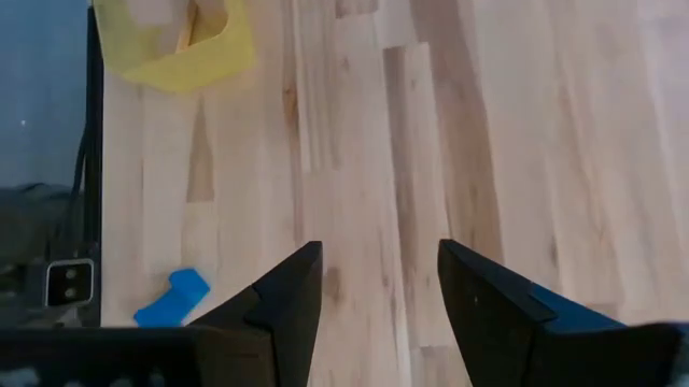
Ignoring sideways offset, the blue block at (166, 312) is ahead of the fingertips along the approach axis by 0.171 m.
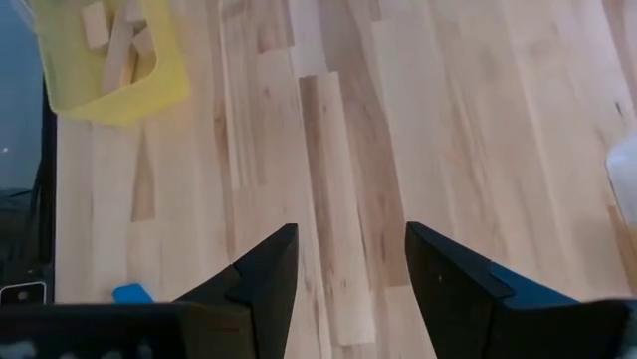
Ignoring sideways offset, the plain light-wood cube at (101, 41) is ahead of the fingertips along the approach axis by 0.332 m.
